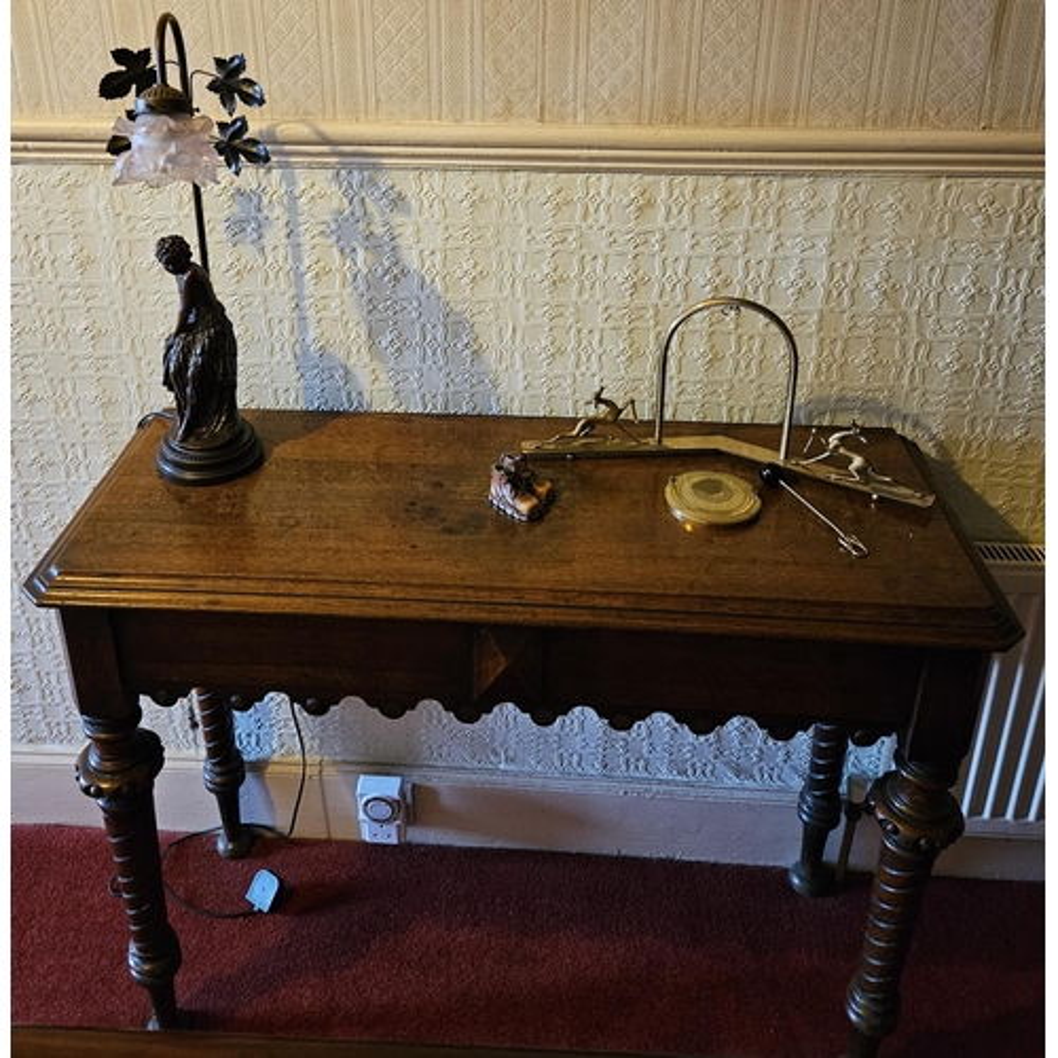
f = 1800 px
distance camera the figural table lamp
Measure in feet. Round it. 6 feet
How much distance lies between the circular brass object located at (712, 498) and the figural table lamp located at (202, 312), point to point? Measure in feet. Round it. 2 feet
